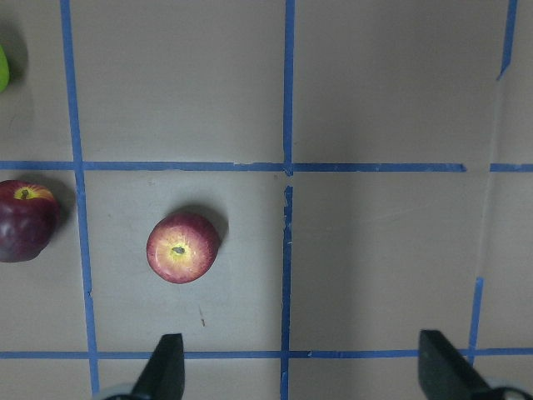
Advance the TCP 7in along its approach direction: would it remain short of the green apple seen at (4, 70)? yep
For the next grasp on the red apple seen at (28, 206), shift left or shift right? left
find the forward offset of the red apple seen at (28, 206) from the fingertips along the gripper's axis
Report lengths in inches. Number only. 9.5
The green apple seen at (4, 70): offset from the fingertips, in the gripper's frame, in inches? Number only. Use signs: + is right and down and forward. (-11.2, -6.4, 9.8)
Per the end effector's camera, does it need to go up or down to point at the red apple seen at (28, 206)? up
